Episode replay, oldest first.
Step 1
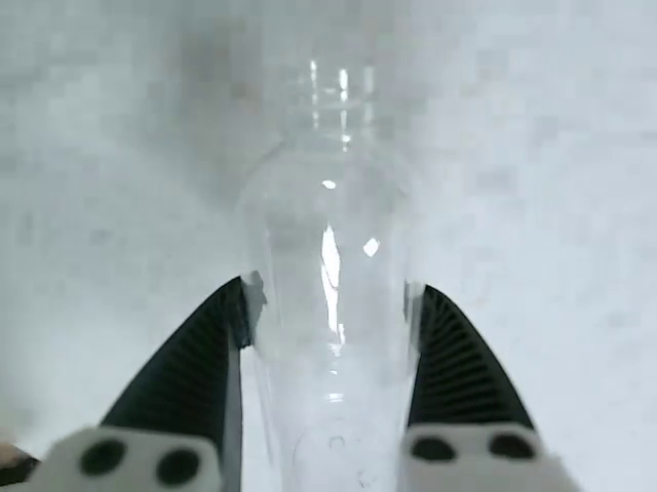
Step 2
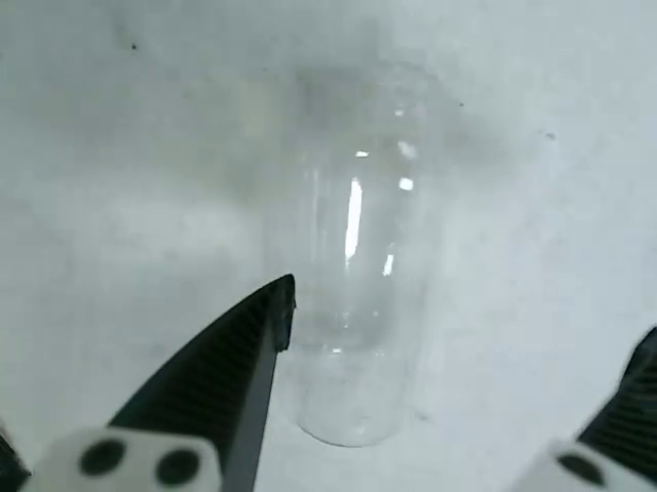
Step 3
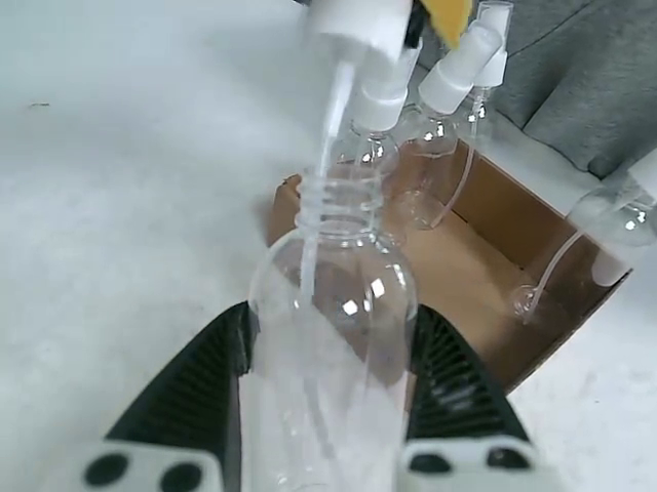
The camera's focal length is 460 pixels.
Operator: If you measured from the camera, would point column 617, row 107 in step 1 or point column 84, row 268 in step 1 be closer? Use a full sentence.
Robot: Point column 617, row 107 in step 1 and point column 84, row 268 in step 1 differ in depth, and the closer of them is point column 617, row 107 in step 1.
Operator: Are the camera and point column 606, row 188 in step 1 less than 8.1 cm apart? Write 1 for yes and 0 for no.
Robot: 0
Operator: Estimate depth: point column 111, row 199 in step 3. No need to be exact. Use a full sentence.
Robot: The image puts point column 111, row 199 in step 3 at a depth of 29 cm.
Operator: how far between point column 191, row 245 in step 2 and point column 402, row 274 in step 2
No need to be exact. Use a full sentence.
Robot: The Euclidean distance from point column 191, row 245 in step 2 to point column 402, row 274 in step 2 measures 7 cm.
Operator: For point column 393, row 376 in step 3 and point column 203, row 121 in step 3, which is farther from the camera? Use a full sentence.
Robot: Of point column 393, row 376 in step 3 and point column 203, row 121 in step 3, the camera is farther from point column 203, row 121 in step 3.
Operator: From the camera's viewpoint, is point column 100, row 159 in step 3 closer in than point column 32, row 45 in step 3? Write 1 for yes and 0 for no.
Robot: 1
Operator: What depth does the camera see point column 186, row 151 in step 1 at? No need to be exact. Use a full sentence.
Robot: From the lens, point column 186, row 151 in step 1 is about 16 cm away.
